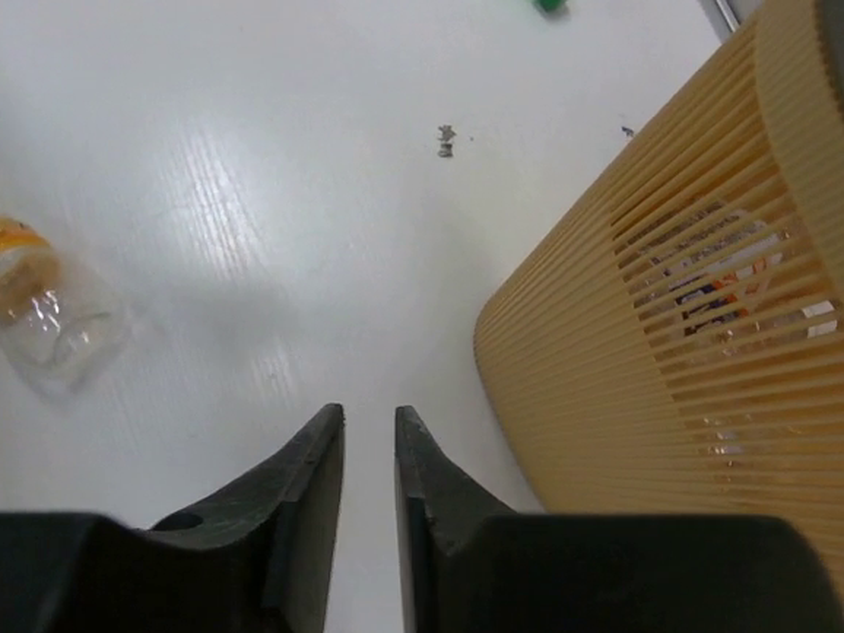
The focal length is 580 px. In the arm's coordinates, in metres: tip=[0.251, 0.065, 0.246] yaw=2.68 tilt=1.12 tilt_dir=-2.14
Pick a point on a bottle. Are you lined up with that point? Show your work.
Bottle: at (50, 312)
Spot straight below the gripper: (300, 458)
Error right in the image ≈ -0.163 m
Error up in the image ≈ 0.088 m
Image right, in the arm's axes = (cos(yaw), sin(yaw)) = (cos(2.68), sin(2.68)) = (-0.895, 0.445)
Image up, in the arm's axes = (-sin(yaw), cos(yaw)) = (-0.445, -0.895)
Move = error right × image right + error up × image up = -0.163 × (-0.895, 0.445) + 0.088 × (-0.445, -0.895) = (0.107, -0.151) m
Goal = tip + move = (0.251, 0.065) + (0.107, -0.151) = (0.358, -0.086) m
Distance to move = √(0.107² + (-0.151)²) = 0.185 m
Lined up (within 0.02 m)? 0.185 ≥ 0.02, so no
